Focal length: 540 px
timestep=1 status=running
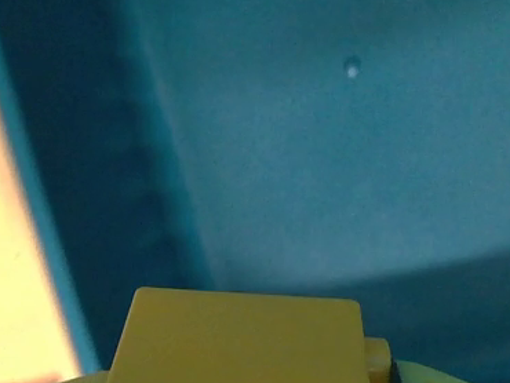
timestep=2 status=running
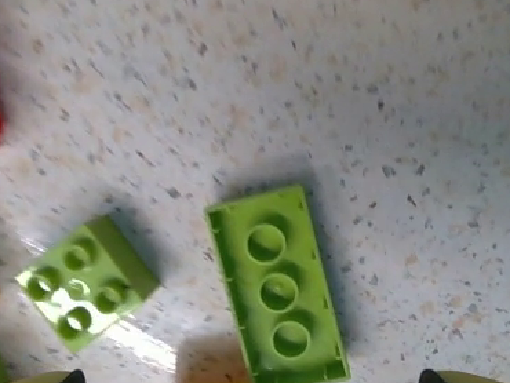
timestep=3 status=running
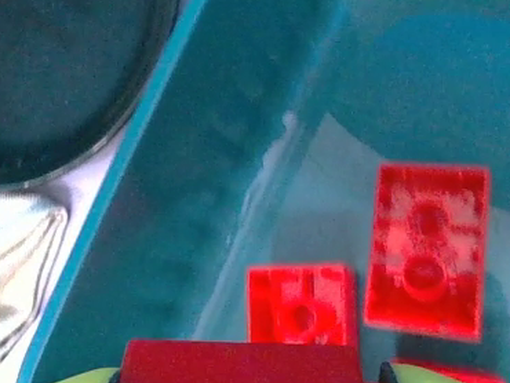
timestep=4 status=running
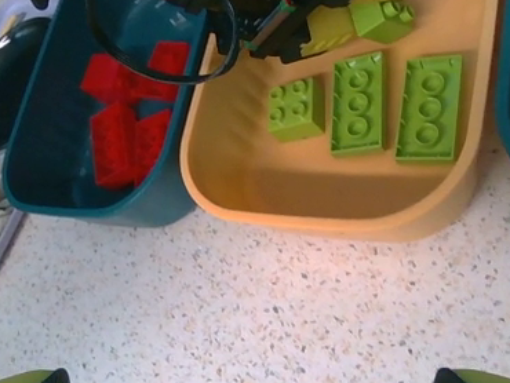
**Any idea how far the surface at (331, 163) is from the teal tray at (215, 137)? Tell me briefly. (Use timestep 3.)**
Somewhere around 44 mm.

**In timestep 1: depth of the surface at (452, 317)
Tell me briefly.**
The depth is 178 mm.

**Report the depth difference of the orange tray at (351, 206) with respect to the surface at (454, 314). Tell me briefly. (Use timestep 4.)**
Looks like 45 mm.

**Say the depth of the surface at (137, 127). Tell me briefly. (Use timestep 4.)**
Roughly 402 mm.

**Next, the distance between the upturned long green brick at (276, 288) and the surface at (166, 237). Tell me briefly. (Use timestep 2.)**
Best guess: 42 mm.

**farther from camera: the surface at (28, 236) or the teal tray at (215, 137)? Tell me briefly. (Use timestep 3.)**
My answer is the surface at (28, 236).

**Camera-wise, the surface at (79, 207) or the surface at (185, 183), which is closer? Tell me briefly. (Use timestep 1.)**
The surface at (79, 207) is closer to the camera.

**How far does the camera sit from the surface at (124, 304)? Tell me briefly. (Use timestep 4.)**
It's 382 mm away.

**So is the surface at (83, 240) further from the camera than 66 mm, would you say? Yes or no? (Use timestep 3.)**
Yes.

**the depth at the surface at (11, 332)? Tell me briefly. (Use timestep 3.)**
I'd say 213 mm.

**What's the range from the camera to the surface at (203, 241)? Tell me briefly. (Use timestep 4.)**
Estimated at 367 mm.

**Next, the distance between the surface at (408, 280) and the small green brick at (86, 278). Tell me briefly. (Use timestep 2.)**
Estimated: 104 mm.

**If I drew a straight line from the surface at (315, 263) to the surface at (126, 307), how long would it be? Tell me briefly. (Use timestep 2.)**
roughly 61 mm

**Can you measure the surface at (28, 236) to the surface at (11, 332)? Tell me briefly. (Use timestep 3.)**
~40 mm

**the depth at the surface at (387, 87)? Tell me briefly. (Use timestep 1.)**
169 mm, roughly.

